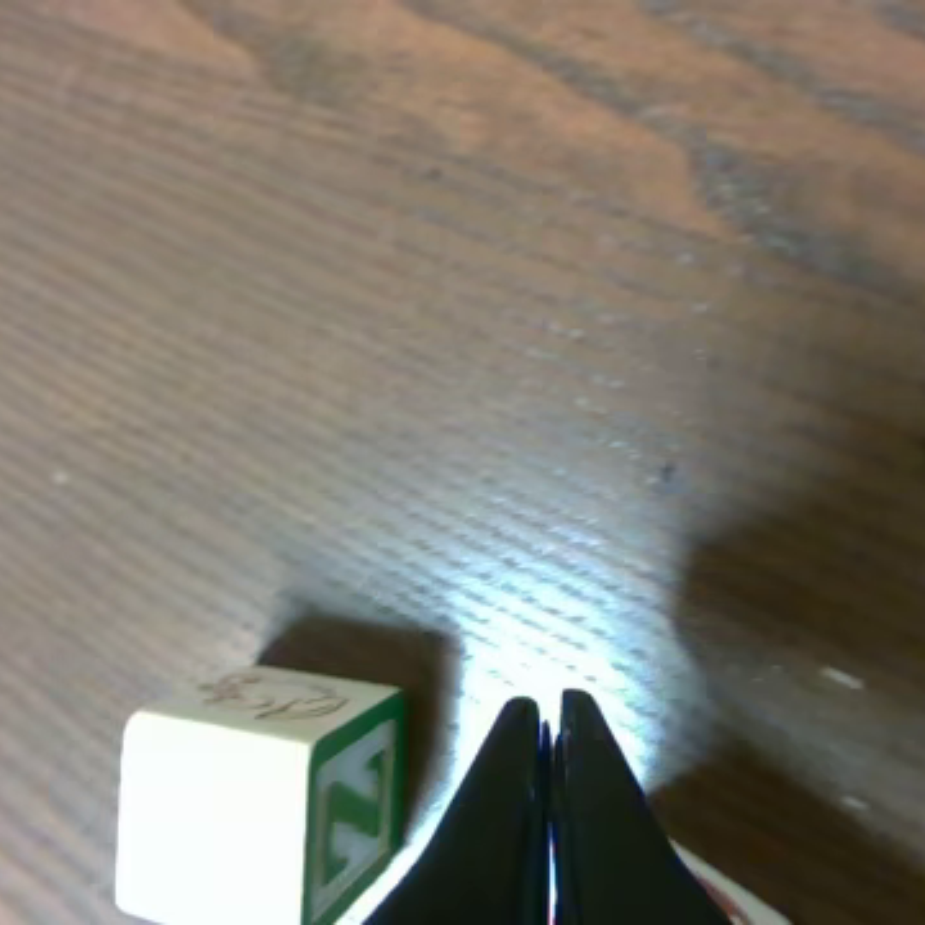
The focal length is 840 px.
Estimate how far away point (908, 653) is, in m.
0.117
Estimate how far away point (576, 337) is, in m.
0.130
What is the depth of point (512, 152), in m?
0.133
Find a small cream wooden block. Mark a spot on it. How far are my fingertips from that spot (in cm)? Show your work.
Where the fingertips would meet: pixel (532, 765), depth ≈ 9.5 cm
Small cream wooden block: pixel (260, 759), depth ≈ 11.2 cm
Forward = object depth - fingertip depth = 11.2 - 9.5 = 1.7 cm
Right of the fingertips ≈ -3.7 cm
Down from the fingertips ≈ 0.6 cm
Distance = sqrt(forward^2 + right^2 + down^2) = sqrt(1.7^2 + (-3.7)^2 + 0.6^2) = 4.1 cm
